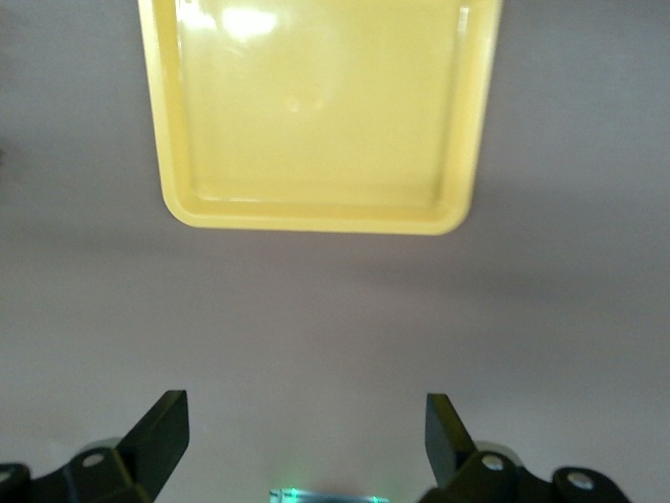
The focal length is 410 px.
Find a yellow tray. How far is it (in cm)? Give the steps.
Pixel: (308, 114)
Endpoints: (153, 116), (483, 116)
Apparent size = 483 - 153 = 330 px
Physical size ≈ 33.9 cm
Distance = focal length · physical size / apparent size = 410 · 33.9 / 330 = 42.1 cm
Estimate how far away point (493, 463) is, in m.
0.10
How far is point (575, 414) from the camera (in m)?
0.58
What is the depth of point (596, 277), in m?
0.51
